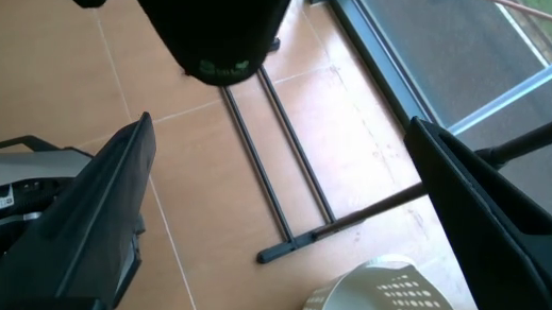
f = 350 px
Operator: is pixel 172,115 nearer to camera compared to pixel 520,83
Return JSON.
Robot: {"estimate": false}
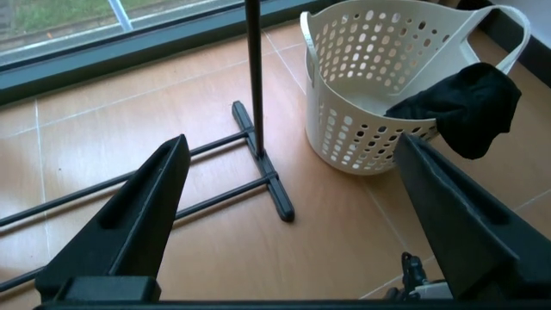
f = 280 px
Operator: is pixel 198,236 nearer to camera compared to pixel 280,77
Return JSON.
Robot: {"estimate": true}
